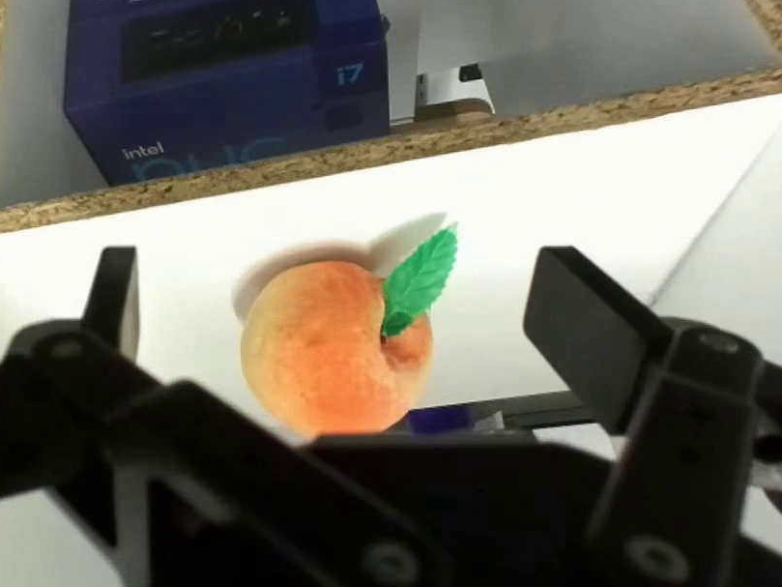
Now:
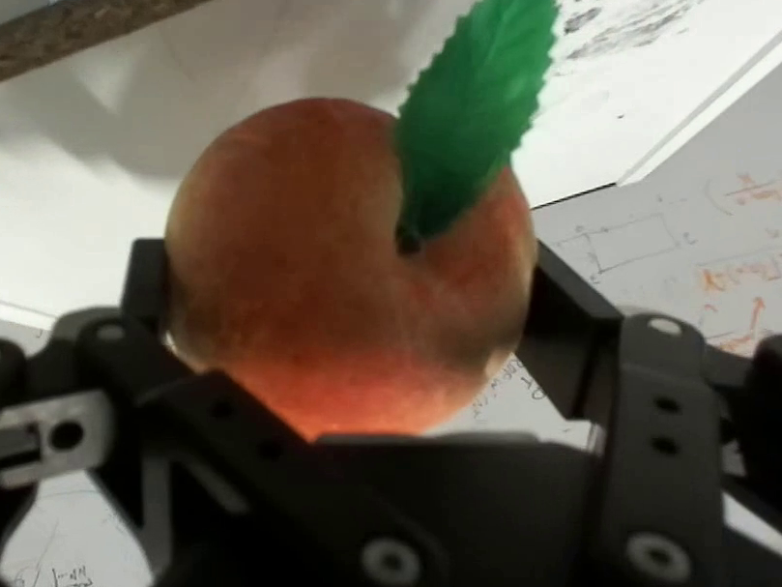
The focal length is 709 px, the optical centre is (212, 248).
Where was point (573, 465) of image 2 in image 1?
on the gripper
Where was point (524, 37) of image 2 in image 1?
moved
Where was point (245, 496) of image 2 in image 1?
on the gripper
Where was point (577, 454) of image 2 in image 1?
on the gripper
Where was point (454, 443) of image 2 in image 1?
on the gripper
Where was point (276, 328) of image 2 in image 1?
moved
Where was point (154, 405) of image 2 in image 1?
on the gripper
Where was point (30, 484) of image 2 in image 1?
on the gripper
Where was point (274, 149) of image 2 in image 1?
moved
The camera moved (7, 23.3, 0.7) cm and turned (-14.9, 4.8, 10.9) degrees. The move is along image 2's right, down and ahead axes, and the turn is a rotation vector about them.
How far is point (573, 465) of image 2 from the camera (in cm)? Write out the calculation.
Match in image 1: it moves with the camera, so can't triangulate
Estimated depth ≈ 8.9 cm
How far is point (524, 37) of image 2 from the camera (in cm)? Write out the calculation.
Match in image 1: it moved, so can't triangulate
Estimated depth ≈ 11.2 cm
